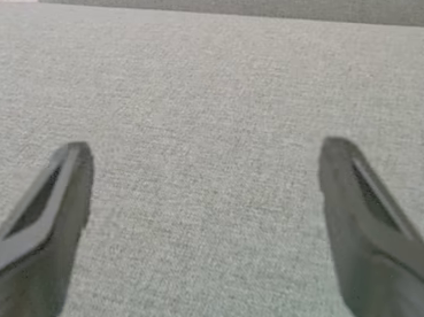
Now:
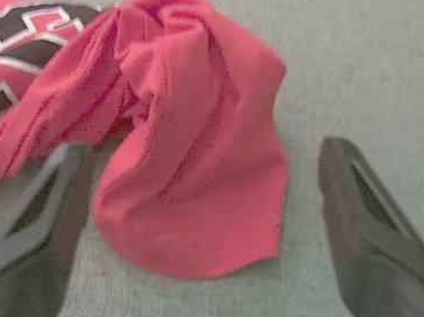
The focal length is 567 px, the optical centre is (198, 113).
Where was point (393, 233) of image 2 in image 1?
on the gripper
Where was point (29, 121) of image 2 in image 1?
out of view
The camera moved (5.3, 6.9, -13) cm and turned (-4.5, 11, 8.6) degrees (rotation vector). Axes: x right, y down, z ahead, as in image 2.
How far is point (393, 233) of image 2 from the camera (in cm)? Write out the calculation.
Same point in image 1: it moves with the camera, so can't triangulate
Estimated depth ≈ 8.5 cm
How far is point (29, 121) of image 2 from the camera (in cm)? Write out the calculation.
Same point in image 1: out of view, so can't triangulate
Estimated depth ≈ 21.7 cm
